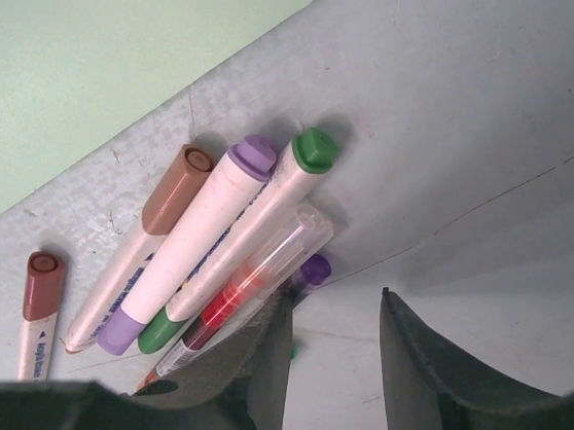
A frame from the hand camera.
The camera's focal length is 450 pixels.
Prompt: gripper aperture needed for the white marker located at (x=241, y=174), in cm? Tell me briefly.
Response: That'd be about 1.2cm.

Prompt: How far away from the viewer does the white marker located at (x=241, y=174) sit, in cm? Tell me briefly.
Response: Maybe 11.9cm.

